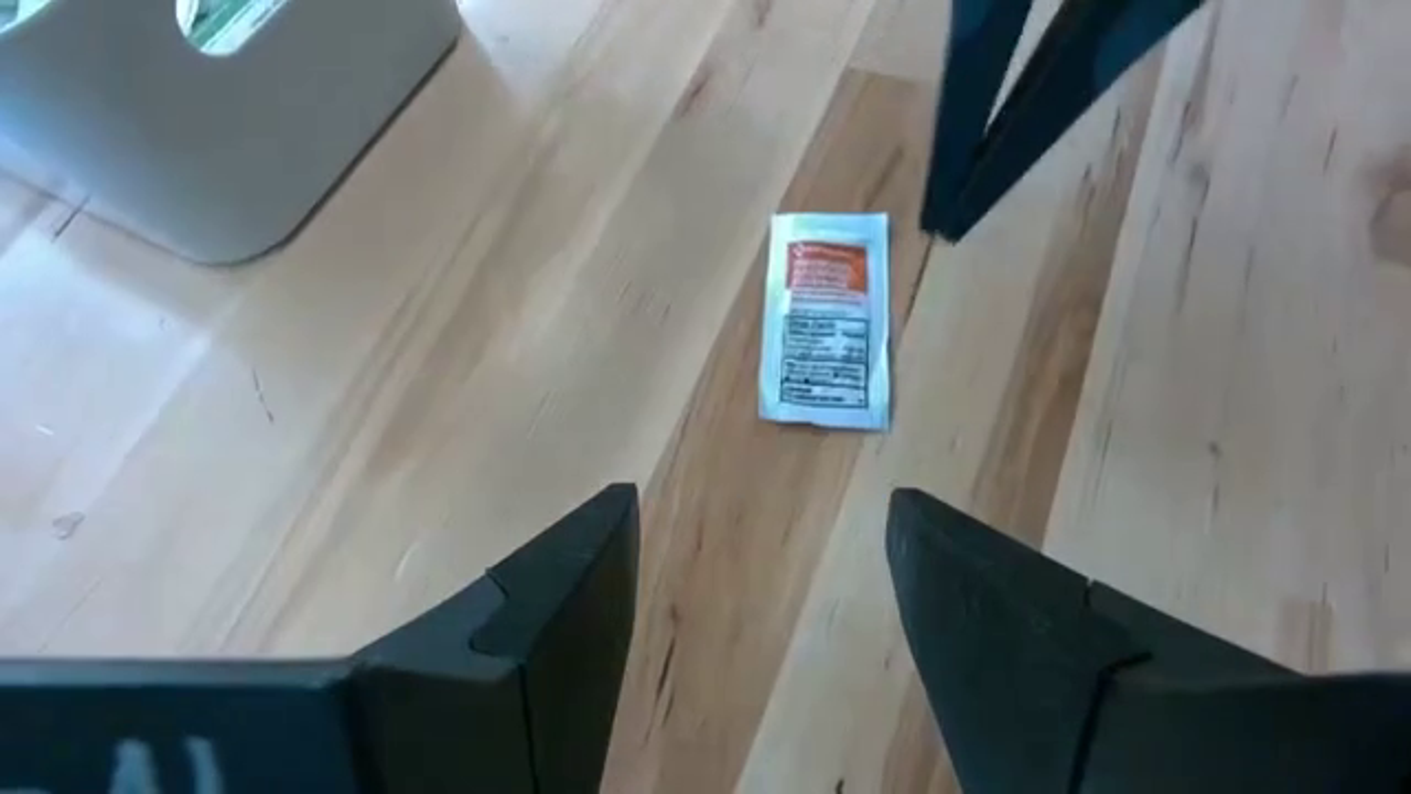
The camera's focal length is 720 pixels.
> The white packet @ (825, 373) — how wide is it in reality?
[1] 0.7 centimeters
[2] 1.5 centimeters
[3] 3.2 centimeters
[3]
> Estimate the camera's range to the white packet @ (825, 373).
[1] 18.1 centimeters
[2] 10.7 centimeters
[1]
